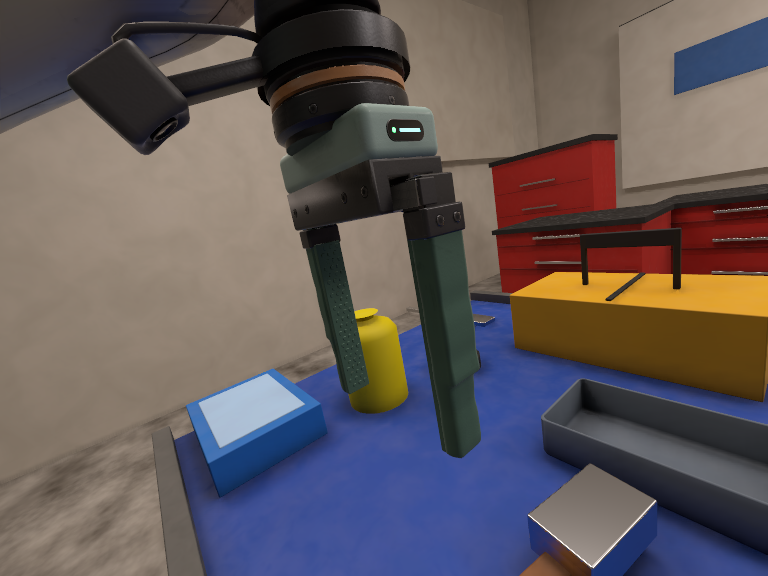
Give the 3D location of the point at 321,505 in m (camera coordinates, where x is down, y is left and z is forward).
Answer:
(0.284, 0.082, 0.427)

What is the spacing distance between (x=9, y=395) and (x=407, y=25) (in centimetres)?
490.0

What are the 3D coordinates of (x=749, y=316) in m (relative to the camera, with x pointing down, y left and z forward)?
(0.039, -0.503, 0.450)

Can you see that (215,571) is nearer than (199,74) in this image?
No

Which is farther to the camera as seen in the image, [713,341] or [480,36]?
[480,36]

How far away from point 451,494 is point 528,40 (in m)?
7.175

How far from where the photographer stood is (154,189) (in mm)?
2522

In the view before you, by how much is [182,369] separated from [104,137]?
181.7 cm

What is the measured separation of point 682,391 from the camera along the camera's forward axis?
516mm

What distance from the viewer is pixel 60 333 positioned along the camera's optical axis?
88.57 inches

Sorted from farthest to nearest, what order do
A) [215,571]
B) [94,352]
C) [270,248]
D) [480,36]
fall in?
[480,36] → [270,248] → [94,352] → [215,571]

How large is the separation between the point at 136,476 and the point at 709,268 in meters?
3.742

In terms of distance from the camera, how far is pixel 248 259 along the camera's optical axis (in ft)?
9.759

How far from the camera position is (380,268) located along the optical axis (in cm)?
389.7

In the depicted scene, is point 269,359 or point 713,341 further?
point 269,359

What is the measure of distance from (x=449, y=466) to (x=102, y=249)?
2.900 metres

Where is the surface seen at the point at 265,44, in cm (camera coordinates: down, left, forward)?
(-9.2, 4.5, 12.4)

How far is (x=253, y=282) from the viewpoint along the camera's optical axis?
118.63 inches

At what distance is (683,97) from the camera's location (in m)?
4.255

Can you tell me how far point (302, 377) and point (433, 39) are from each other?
13.931 feet

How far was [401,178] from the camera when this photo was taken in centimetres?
13.3

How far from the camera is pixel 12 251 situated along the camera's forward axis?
2.092 meters

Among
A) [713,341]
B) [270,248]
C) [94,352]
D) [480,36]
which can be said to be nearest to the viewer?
[713,341]
